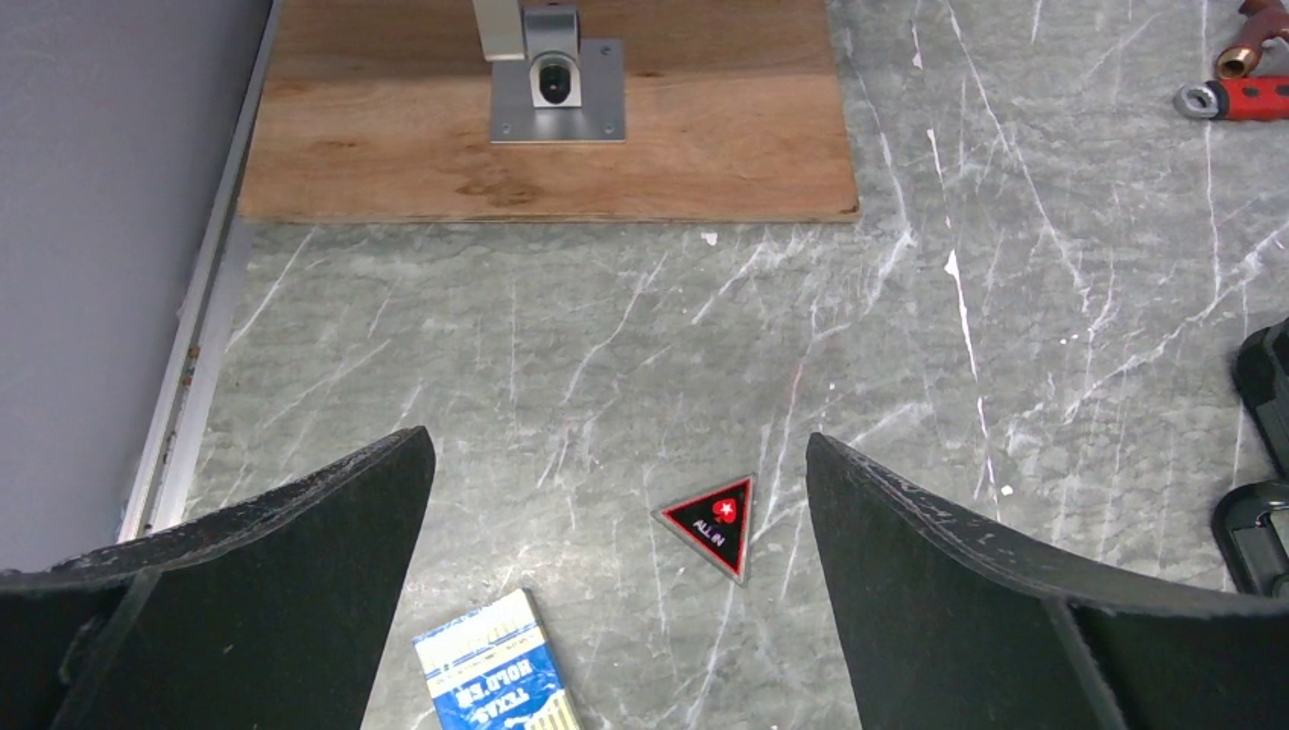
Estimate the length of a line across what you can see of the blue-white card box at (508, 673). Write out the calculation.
Real size ≈ 6.7 cm
Endpoints: (433, 701), (554, 657)
Size in the image = √((554 - 433)² + (701 - 657)²) = 129 px
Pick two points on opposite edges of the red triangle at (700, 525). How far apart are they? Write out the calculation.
Real size ≈ 5.1 cm
Endpoints: (664, 523), (749, 530)
Size in the image = √((749 - 664)² + (530 - 523)²) = 85 px
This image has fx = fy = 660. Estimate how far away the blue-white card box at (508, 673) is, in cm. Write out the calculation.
Distance = focal length · real size / size in the image = 660 · 6.7 / 129 = 34.3 cm
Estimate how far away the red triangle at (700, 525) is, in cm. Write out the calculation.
Distance = focal length · real size / size in the image = 660 · 5.1 / 85 = 39.6 cm
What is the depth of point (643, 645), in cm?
37.8
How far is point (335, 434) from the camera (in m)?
0.413
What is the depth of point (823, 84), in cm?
51.4
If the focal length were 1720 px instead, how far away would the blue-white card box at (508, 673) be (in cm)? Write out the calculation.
Distance = focal length · real size / size in the image = 1720 · 6.7 / 129 = 89.3 cm
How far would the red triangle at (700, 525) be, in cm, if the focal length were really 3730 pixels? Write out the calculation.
Distance = focal length · real size / size in the image = 3730 · 5.1 / 85 = 223.8 cm
